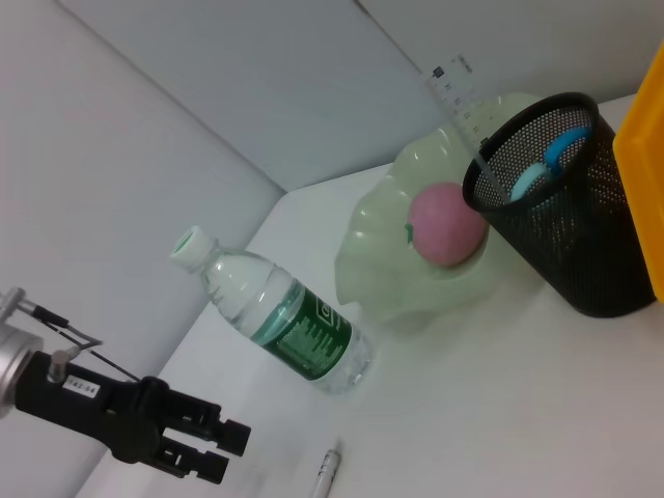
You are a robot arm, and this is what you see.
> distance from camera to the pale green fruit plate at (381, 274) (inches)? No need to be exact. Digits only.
21
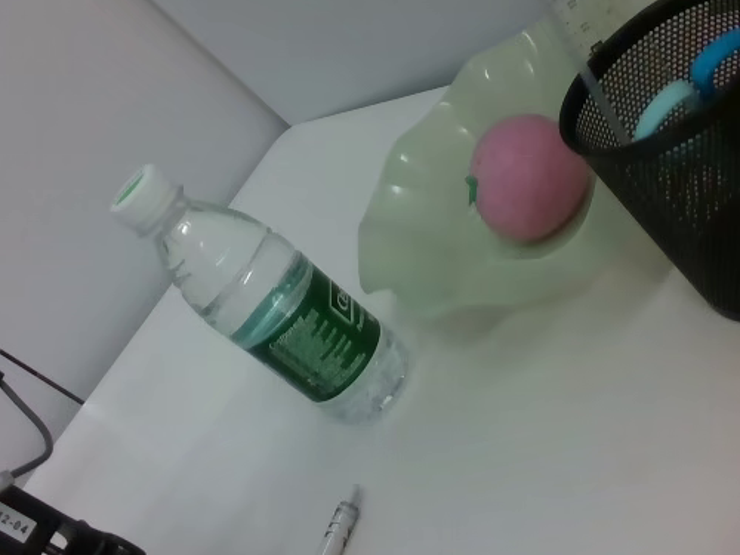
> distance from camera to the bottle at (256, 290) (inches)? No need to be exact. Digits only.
18
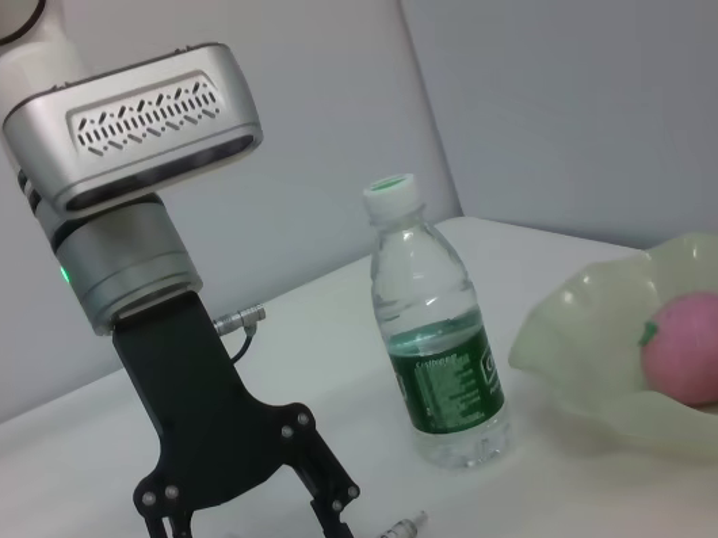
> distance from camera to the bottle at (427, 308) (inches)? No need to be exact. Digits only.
18
